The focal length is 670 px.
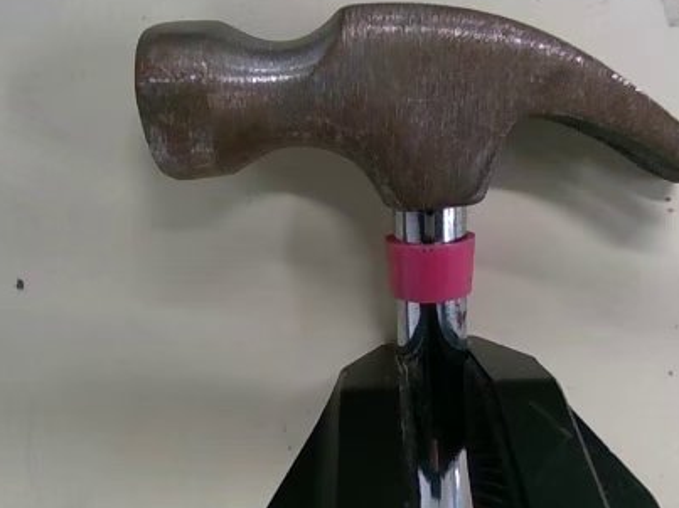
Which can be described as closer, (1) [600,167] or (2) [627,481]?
(2) [627,481]

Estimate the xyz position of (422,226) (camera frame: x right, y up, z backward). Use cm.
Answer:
(1.1, 0.4, -8.8)

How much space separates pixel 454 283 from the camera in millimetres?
90

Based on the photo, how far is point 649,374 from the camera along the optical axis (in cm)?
10.1

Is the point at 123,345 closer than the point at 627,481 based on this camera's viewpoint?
No

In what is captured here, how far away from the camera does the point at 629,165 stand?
0.095 meters

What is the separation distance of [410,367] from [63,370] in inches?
2.09

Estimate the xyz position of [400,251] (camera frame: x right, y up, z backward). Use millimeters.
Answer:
(8, 0, -90)

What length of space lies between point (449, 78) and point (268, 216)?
3.2cm

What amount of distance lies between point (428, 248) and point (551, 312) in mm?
25

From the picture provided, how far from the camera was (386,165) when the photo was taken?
3.30 inches

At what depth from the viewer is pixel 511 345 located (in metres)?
0.100

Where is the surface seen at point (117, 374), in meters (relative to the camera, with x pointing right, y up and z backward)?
(-0.034, -0.019, -0.102)

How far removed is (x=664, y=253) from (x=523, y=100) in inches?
1.43

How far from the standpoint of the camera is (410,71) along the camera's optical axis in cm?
7.9

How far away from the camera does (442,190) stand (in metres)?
0.085

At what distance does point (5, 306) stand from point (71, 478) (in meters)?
0.029

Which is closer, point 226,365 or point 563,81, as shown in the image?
point 563,81

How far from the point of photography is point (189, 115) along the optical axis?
81 millimetres

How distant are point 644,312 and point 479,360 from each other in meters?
0.030

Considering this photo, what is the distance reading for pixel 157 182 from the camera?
0.316 feet
